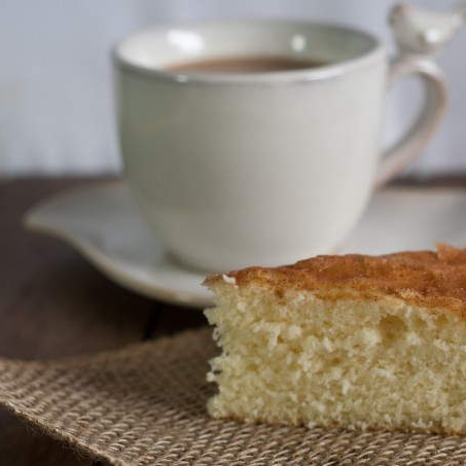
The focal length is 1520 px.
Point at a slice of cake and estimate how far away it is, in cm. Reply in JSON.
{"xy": [416, 344], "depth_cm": 40.5}
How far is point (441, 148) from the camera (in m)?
0.660
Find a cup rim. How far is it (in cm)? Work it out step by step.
Position in the image: (253, 76)
Edges: (113, 58), (383, 54)
Apparent size = sqrt((383 - 113)^2 + (58 - 54)^2) = 270 px
Real size ≈ 8.4 cm
Distance from the camera = focal length * real size / apparent size = 1520 * 8.4 / 270 = 47.3 cm
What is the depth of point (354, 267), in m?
0.413
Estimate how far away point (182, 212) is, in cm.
48.7
